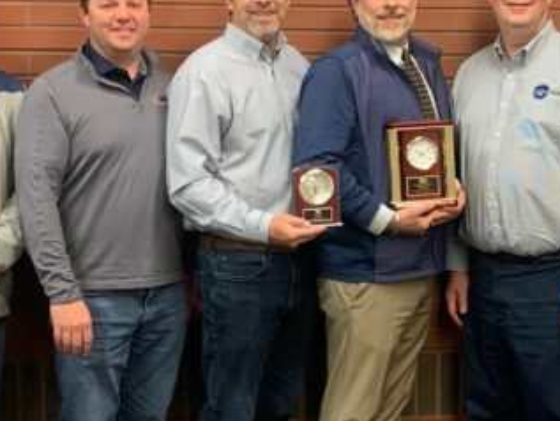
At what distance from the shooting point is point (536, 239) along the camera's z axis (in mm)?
4257

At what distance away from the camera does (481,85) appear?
4390mm

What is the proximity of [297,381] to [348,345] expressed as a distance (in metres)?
0.30

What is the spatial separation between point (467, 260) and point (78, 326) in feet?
4.11

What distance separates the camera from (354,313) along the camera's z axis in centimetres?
435

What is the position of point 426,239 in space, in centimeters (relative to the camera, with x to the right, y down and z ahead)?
(45, 9, 436)

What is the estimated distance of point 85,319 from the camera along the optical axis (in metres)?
4.20

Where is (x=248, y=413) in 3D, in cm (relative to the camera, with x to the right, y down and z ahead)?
(-9, 62, 440)

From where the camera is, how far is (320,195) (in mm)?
4170

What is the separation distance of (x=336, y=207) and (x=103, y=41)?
841mm

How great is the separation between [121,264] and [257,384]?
0.57 meters

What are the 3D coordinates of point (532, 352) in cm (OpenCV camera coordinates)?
(78, 44, 435)

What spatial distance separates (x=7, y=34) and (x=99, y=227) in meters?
0.85

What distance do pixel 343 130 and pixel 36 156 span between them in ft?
2.91

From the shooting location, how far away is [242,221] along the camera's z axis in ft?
13.7

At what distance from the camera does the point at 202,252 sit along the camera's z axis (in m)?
4.35

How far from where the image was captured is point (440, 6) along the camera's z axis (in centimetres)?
478

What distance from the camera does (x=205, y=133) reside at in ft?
13.8
